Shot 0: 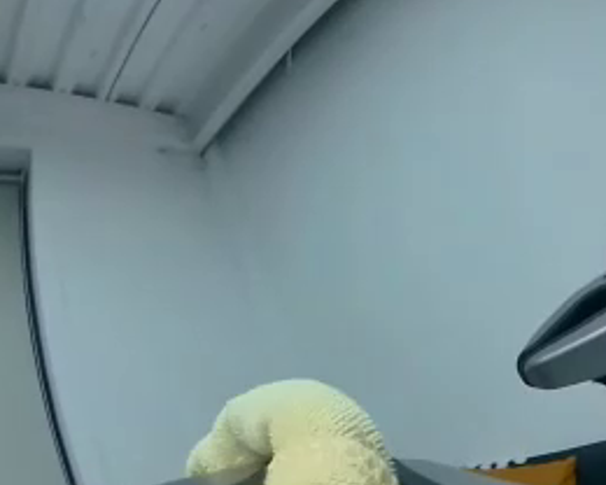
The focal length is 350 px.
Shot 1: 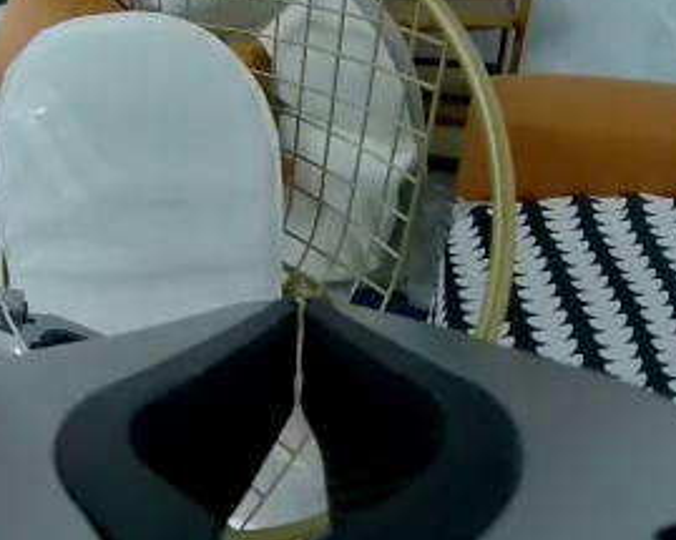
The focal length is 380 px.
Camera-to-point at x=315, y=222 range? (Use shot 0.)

1.77 m.

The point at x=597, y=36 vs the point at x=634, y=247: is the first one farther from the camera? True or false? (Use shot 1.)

True

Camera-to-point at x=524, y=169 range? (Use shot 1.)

Depth: 0.45 m.

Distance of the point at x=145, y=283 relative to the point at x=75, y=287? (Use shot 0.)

0.34 m

